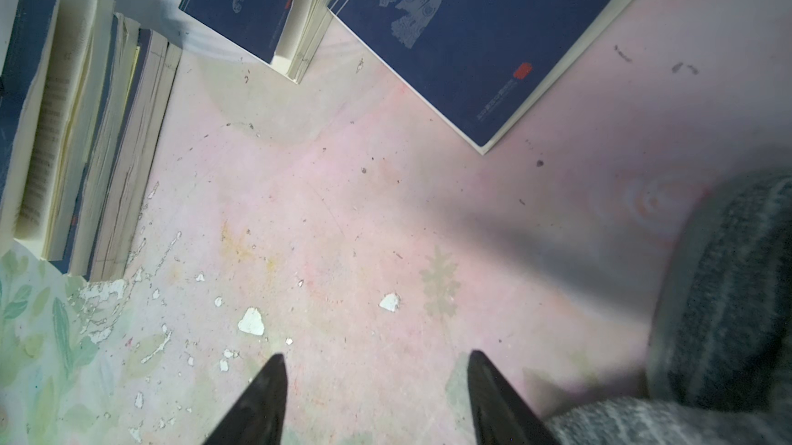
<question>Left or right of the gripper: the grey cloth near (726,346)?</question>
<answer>right</answer>
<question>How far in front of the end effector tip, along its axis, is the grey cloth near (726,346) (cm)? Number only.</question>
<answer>2.1</answer>
